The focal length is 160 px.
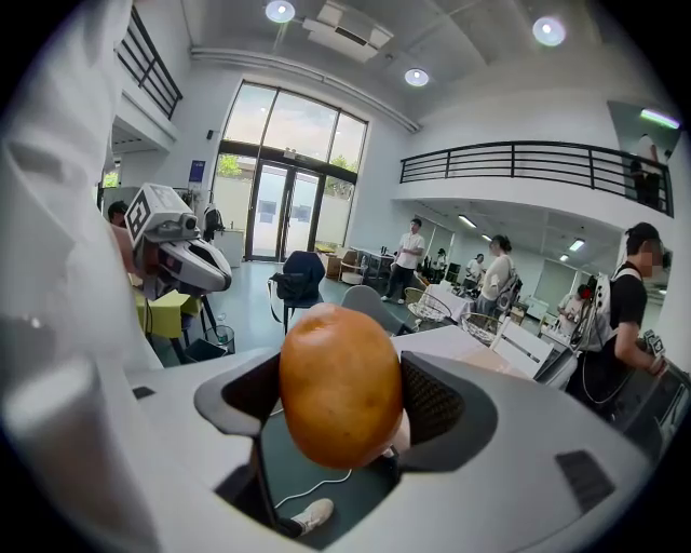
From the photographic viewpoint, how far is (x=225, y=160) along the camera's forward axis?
2.652 metres

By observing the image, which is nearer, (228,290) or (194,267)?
(194,267)

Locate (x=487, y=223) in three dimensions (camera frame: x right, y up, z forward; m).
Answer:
(4.461, 1.578, 4.033)

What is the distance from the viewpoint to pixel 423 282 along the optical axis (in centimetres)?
470.8

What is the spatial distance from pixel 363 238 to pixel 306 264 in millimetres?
3184

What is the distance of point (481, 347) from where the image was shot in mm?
627

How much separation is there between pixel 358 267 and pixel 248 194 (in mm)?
3011

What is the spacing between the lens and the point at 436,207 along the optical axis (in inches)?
197.63

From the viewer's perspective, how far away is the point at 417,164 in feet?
12.741

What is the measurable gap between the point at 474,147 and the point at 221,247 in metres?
5.746

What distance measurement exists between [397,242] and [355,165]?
268.5 cm

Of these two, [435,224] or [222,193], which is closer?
[222,193]

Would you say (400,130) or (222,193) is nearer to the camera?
(222,193)

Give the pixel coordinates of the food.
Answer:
[339,398]

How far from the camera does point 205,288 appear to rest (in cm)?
16.6

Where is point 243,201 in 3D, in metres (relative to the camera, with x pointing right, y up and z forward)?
(-2.298, 1.619, 3.144)

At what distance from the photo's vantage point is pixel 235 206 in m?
3.094

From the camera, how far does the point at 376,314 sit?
42.44 inches
